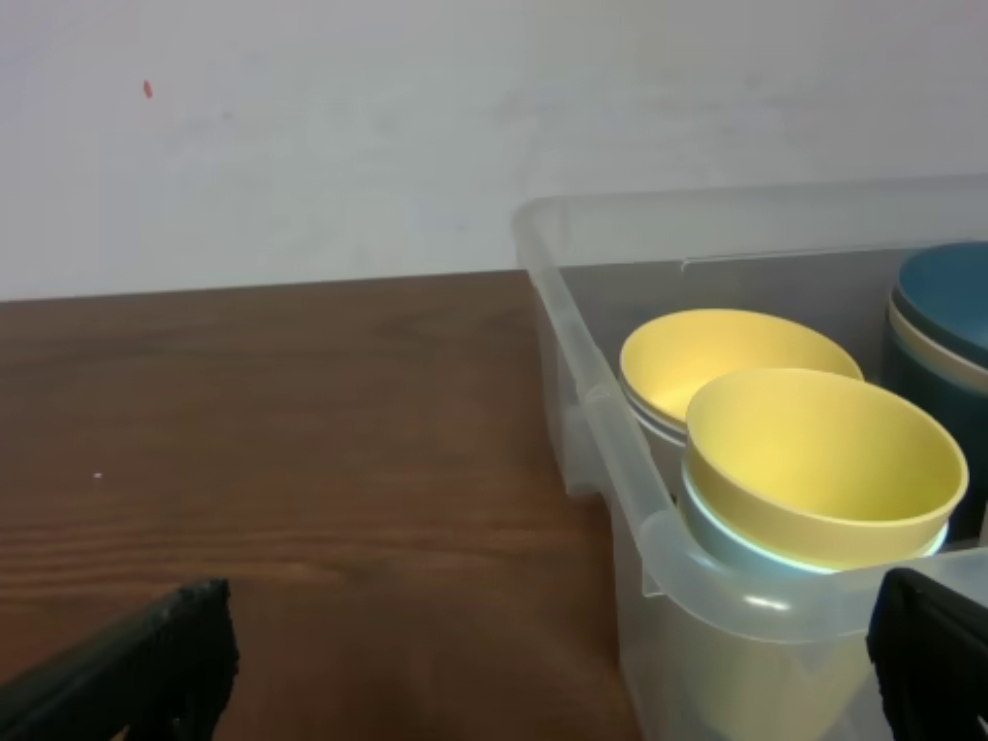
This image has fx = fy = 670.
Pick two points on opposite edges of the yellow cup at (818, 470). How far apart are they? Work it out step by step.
Actual span ≈ 7.2 cm
Edge pixels: (686, 451), (963, 491)
Apparent span = √((963 - 686)² + (491 - 451)²) = 280 px
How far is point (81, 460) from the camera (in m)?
0.39
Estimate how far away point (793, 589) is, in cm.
14.4
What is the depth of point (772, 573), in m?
0.18
